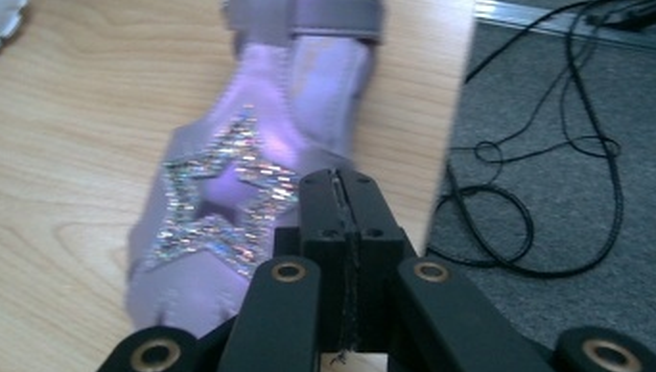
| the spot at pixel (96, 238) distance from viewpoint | 15.7 centimeters |
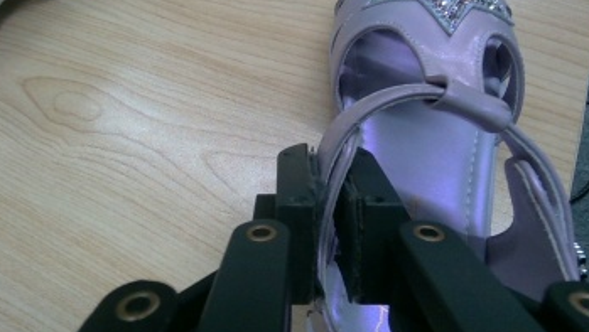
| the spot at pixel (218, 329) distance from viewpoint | 5.0 centimeters |
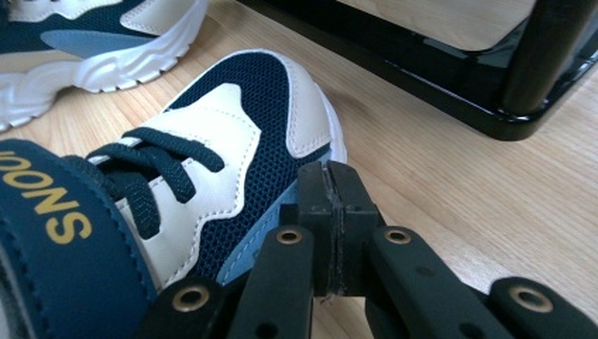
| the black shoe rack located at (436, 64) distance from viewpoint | 15.5 centimeters |
